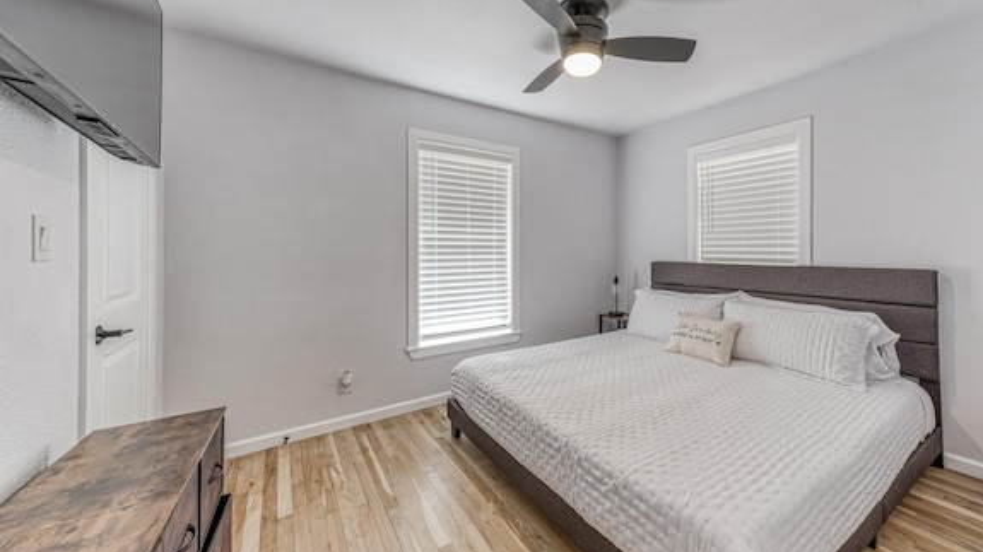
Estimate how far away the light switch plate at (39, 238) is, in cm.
118.3
